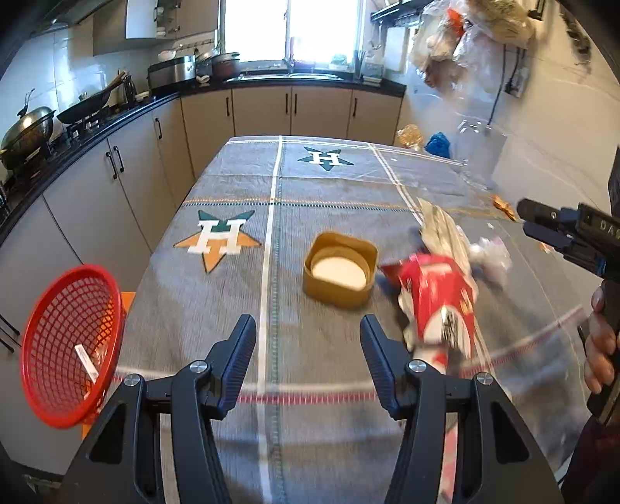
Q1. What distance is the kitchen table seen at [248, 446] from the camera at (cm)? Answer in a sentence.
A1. That's 12.1 centimetres.

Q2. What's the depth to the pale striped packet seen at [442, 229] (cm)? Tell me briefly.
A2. Roughly 24.3 centimetres from the viewpoint.

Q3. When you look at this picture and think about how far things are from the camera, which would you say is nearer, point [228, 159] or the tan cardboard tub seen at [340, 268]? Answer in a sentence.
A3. The tan cardboard tub seen at [340, 268] is the nearer one.

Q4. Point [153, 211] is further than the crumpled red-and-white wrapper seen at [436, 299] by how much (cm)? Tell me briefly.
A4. Roughly 91.0 centimetres farther from the camera.

